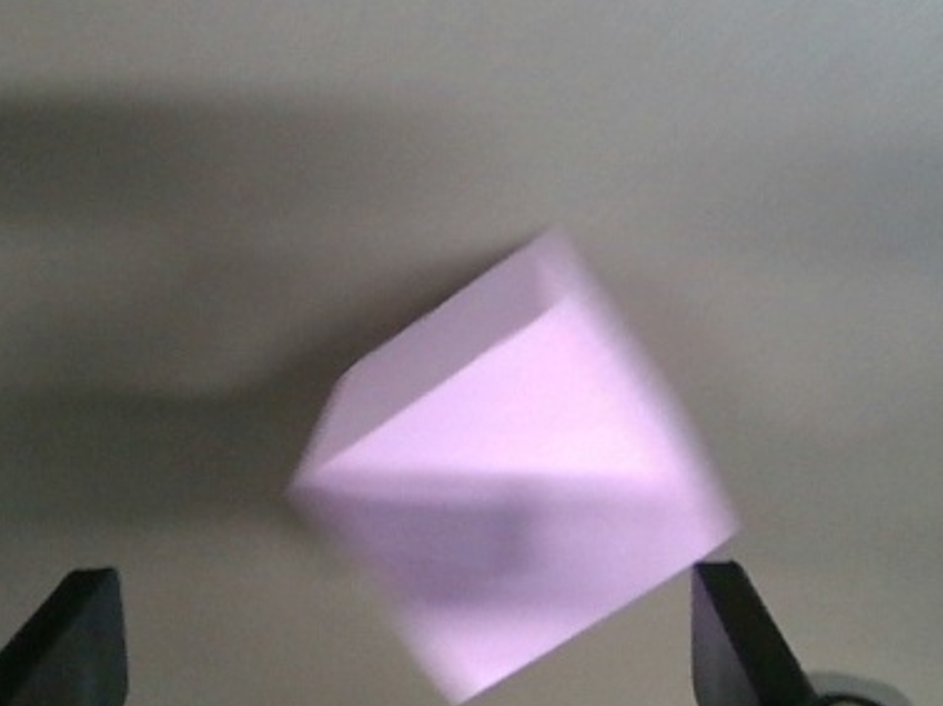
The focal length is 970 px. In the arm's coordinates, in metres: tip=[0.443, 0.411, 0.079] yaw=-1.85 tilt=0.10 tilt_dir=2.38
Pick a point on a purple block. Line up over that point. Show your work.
Purple block: at (505, 460)
Going straight down, the gripper lands at: (420, 527)
Offset right in the picture ≈ 0.016 m
Offset up in the picture ≈ 0.013 m
Picture right, in the arm's axes = (cos(yaw), sin(yaw)) = (cos(-1.85), sin(-1.85)) = (-0.276, -0.961)
Picture up, in the arm's axes = (-sin(yaw), cos(yaw)) = (0.961, -0.276)
Move = offset right · picture right + offset up · picture up = 0.016 · (-0.276, -0.961) + 0.013 · (0.961, -0.276) = (0.008, -0.019) m
Target = tip + move = (0.443, 0.411) + (0.008, -0.019) = (0.451, 0.392) m
Distance to move = √(0.008² + (-0.019)²) = 0.021 m
Lined up already (within 0.02 m)? 0.021 ≥ 0.02, so no
